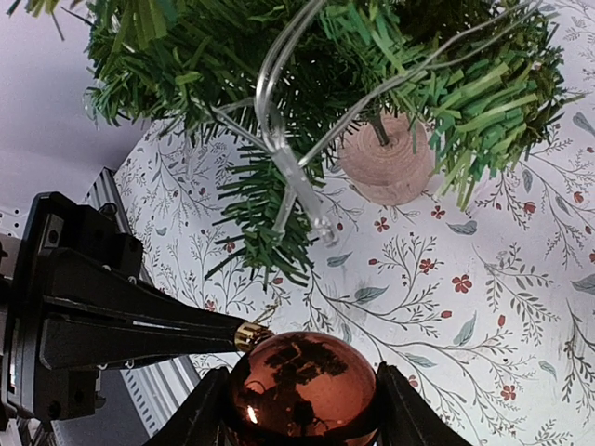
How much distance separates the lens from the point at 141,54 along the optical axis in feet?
0.229

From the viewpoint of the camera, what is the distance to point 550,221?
218 mm

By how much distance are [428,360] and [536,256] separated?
130 millimetres

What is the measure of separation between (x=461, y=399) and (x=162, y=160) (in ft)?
1.722

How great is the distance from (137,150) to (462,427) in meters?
0.647

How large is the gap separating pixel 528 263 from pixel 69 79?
2.361 ft

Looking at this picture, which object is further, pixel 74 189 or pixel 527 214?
pixel 74 189

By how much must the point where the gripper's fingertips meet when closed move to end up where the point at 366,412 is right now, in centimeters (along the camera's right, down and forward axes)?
(1.6, -0.4, -2.4)

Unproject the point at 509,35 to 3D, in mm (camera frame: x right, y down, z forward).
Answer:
(63, -55, 69)

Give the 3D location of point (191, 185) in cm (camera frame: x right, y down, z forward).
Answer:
(-15.5, -5.1, 43.6)

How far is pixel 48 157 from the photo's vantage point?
499mm

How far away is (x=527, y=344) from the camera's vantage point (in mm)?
200

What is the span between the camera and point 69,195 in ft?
1.926

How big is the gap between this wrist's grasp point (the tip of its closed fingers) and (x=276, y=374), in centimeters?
2.6

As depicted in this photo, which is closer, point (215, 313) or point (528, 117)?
point (528, 117)

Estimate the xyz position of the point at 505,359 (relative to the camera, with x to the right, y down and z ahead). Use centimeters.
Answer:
(16.9, 11.3, 20.5)

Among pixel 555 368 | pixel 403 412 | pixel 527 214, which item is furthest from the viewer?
pixel 527 214

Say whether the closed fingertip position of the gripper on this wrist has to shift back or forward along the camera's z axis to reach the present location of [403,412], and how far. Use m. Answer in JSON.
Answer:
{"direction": "back", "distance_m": 0.030}

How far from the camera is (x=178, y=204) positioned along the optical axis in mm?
435

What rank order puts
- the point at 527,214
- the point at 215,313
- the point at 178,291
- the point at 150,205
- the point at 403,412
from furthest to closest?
1. the point at 150,205
2. the point at 178,291
3. the point at 527,214
4. the point at 215,313
5. the point at 403,412

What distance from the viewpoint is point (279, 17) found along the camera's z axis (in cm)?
9.5

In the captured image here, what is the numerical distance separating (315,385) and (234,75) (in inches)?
3.49

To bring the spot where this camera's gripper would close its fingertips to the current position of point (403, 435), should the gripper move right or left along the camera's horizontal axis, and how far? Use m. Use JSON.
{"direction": "right", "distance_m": 0.022}

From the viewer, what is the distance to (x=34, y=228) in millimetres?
107

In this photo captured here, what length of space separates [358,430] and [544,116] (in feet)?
0.357

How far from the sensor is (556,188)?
8.72 inches
